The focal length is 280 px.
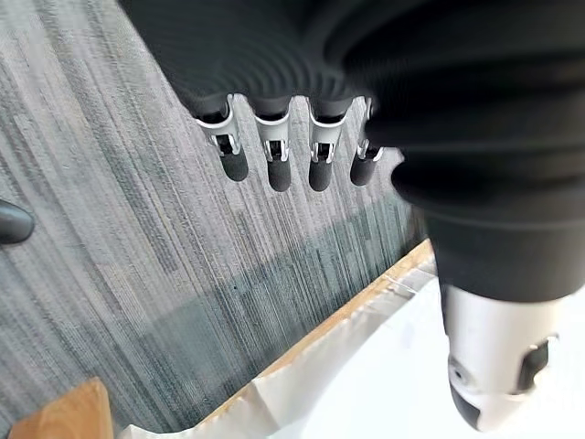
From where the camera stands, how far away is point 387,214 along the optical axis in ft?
3.14

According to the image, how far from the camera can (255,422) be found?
0.37 metres

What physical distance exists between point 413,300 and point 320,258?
40.5 cm

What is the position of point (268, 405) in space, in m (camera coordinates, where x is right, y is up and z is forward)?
(-0.040, -0.223, 0.378)

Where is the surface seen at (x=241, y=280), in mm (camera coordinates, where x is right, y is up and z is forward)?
(-138, -107, 689)

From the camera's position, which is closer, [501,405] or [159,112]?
[501,405]

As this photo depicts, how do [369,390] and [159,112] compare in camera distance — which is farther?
[159,112]

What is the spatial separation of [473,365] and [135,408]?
0.71 metres

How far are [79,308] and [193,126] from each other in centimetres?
40.1

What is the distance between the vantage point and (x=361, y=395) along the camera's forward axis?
36.2cm

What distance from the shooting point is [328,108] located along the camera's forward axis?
121 mm

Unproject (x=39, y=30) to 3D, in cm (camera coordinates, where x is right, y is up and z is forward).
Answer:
(-40.9, 32.4, 44.4)

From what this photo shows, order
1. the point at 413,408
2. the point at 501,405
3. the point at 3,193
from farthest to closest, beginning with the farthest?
1. the point at 3,193
2. the point at 413,408
3. the point at 501,405

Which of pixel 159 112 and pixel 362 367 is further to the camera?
pixel 159 112

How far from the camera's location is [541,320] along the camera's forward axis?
0.06m

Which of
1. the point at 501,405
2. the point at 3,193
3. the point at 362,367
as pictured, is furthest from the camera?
the point at 3,193

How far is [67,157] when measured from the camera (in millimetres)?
480

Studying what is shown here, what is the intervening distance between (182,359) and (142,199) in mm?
353

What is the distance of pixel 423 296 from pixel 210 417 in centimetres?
34.5

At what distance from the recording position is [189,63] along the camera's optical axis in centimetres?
6.9

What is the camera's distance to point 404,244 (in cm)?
102.9

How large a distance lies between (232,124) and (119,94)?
517 mm

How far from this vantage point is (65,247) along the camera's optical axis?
19.41 inches
